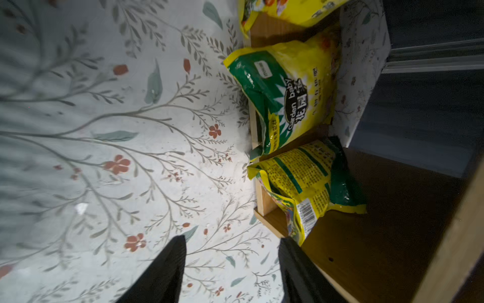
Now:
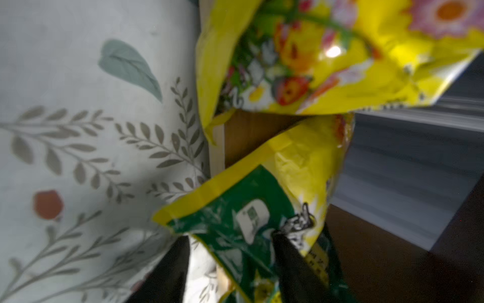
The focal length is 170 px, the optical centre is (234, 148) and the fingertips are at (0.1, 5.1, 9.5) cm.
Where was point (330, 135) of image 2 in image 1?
[316, 45]
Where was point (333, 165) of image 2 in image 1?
[318, 61]
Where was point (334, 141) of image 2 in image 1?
[318, 48]
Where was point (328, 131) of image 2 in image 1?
[315, 43]
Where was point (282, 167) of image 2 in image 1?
[280, 58]
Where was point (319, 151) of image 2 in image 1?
[305, 51]
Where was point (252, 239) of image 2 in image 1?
[263, 76]
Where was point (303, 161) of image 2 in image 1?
[293, 55]
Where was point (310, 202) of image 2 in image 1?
[302, 78]
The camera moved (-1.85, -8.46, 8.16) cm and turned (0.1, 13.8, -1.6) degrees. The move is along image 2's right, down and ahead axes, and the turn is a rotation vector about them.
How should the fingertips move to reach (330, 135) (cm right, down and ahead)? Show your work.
Same point in image 1: (316, 45)
Lens distortion: small, but non-square pixels can throw off triangulation
Depth ≈ 10.2 cm
Right of the camera = (x - centre x) · depth / focal length = (330 - 234) · 10.2 / 170 = 5.8 cm
Down from the camera = (y - centre y) · depth / focal length = (135 - 148) · 10.2 / 170 = -0.8 cm
From the fingertips = (right, down, depth) - fingertips = (5.8, -0.8, 10.2) - (0.1, 5.1, 9.5) = (5.7, -5.9, 0.7) cm
Between the fingers? no
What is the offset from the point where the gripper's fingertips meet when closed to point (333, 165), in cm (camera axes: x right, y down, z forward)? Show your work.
Same point in image 1: (318, 61)
Lens distortion: small, but non-square pixels can throw off triangulation
Depth ≈ 10.1 cm
Right of the camera = (x - centre x) · depth / focal length = (333 - 234) · 10.1 / 170 = 5.9 cm
Down from the camera = (y - centre y) · depth / focal length = (165 - 148) · 10.1 / 170 = 1.0 cm
From the fingertips = (right, down, depth) - fingertips = (5.9, 1.0, 10.1) - (0.1, 5.1, 9.5) = (5.8, -4.1, 0.6) cm
Between the fingers? no
